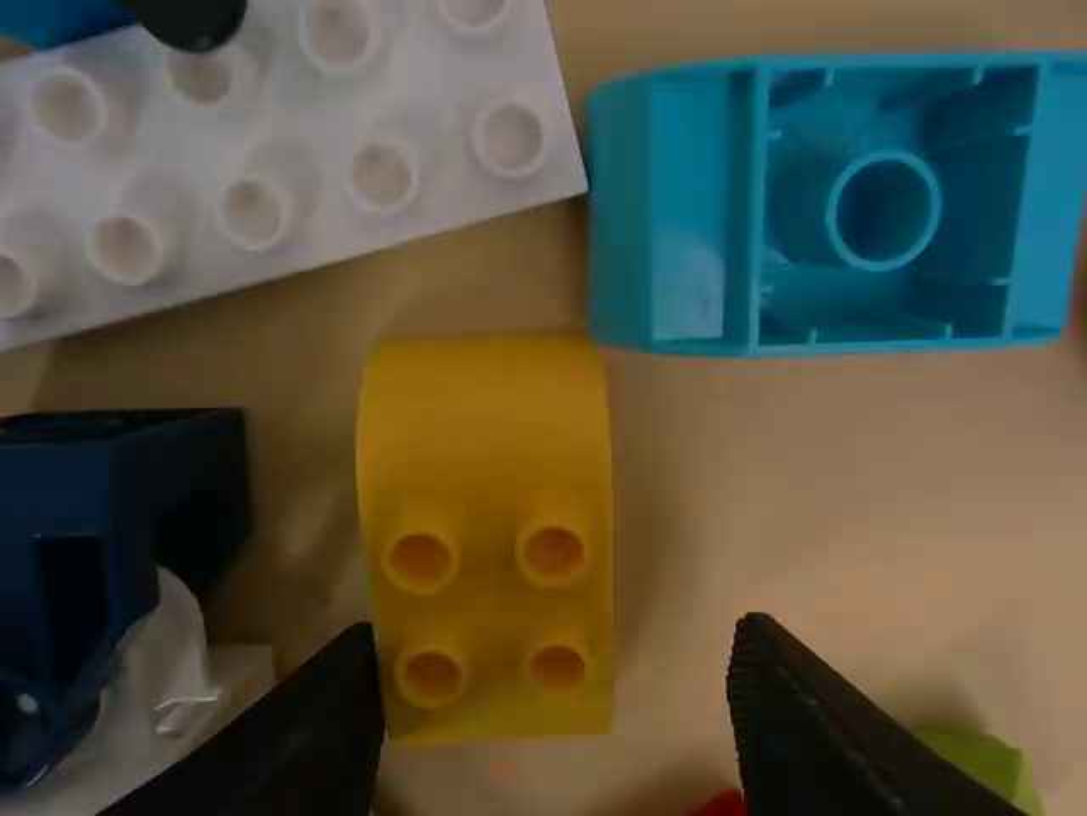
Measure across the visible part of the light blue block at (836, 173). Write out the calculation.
Actual span ≈ 3.1 cm
Edges: (834, 57), (840, 352)
Span in pixels = √((840 − 834)² + (352 − 57)²) = 295 px
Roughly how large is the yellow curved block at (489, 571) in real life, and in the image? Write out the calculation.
Actual span ≈ 5.6 cm
Edges: (476, 338), (499, 740)
Span in pixels = √((499 − 476)² + (740 − 338)²) = 403 px
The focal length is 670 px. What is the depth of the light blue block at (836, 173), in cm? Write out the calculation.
Distance = focal length × actual span ÷ span in pixels = 670 × 3.1 ÷ 295 = 7.0 cm
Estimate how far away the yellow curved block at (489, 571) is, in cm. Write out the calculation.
Distance = focal length × actual span ÷ span in pixels = 670 × 5.6 ÷ 403 = 9.3 cm
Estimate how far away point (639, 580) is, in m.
0.11
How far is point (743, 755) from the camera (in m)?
0.09
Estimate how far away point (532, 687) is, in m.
0.09
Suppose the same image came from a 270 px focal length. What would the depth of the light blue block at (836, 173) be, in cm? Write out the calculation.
Distance = focal length × actual span ÷ span in pixels = 270 × 3.1 ÷ 295 = 2.8 cm
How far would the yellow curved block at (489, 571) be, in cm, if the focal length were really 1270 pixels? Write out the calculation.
Distance = focal length × actual span ÷ span in pixels = 1270 × 5.6 ÷ 403 = 17.6 cm
